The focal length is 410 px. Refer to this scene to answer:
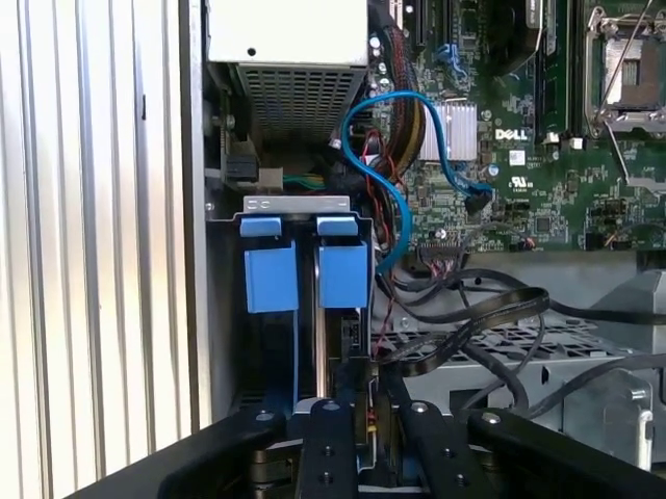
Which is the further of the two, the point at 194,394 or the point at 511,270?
the point at 511,270

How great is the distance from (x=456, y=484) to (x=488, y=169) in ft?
0.91

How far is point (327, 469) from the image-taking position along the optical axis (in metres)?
0.08

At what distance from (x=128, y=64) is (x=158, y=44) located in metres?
0.03

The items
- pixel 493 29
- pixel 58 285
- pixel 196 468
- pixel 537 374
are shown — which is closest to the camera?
pixel 196 468

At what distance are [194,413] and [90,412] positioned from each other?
0.687 feet

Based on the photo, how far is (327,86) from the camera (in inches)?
7.17

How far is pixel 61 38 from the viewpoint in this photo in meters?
0.30

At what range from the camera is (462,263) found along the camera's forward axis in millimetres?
329

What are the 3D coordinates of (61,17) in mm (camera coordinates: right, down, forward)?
(-198, -175, 299)

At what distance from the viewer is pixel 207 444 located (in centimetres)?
9.3

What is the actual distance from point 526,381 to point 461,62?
0.23m

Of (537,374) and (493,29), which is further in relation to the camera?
(493,29)

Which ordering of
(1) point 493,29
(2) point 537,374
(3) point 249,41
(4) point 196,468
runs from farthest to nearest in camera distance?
(1) point 493,29 → (2) point 537,374 → (3) point 249,41 → (4) point 196,468

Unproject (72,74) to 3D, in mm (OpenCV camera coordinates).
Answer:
(-192, -134, 301)

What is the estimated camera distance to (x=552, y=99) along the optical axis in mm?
303

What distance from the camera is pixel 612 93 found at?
324mm

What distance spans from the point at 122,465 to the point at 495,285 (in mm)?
330

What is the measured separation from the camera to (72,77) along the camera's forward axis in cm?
30.1

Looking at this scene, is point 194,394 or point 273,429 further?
point 194,394

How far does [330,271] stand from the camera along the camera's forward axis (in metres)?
0.17

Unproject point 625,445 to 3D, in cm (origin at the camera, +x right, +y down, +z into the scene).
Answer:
(14.4, 9.3, 19.9)

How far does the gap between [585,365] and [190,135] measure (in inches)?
9.95
